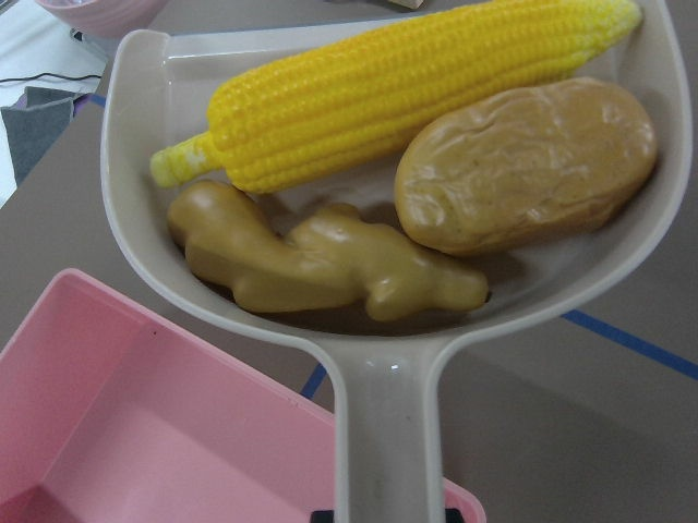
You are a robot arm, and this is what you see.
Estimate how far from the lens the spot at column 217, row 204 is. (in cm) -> 17.5 centimetres
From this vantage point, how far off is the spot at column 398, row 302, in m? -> 0.162 metres
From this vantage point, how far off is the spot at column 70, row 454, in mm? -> 413 millimetres
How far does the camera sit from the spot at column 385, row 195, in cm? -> 19.0 centimetres
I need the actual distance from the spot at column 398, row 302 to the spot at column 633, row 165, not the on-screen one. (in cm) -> 8.4 centimetres
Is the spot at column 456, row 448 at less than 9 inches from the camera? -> no
